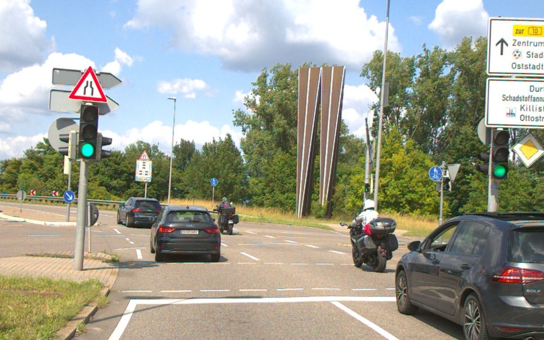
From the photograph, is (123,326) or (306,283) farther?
(306,283)

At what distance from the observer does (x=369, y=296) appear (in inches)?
476

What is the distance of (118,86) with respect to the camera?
615 inches

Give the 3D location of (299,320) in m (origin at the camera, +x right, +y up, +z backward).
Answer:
(0.37, -1.95, -9.62)

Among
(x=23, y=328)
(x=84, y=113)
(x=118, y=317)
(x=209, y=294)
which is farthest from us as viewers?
(x=84, y=113)

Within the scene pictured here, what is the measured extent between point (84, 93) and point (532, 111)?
10.3 metres

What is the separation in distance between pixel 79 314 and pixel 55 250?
11846 millimetres

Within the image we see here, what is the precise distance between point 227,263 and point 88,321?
30.1 feet

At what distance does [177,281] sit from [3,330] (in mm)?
6704

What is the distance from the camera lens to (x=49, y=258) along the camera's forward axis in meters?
17.4

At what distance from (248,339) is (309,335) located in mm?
816

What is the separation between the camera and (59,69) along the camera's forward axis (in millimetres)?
15378

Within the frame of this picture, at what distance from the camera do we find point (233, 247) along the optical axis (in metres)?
24.9

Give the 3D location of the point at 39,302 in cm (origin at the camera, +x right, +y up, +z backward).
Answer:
(-309, -167, -928)

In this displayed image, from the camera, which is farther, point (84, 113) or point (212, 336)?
point (84, 113)

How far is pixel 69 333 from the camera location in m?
8.03

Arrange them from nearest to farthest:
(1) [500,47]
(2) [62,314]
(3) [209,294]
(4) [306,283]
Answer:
(2) [62,314] → (3) [209,294] → (4) [306,283] → (1) [500,47]

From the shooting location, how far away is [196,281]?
14.0 m

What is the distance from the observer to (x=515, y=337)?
7036mm

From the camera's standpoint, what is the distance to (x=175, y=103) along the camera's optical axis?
5380 cm

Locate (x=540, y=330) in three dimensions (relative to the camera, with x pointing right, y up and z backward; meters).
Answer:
(2.57, -1.46, -6.81)

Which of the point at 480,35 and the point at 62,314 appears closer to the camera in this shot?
the point at 62,314

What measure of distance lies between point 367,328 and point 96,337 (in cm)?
337
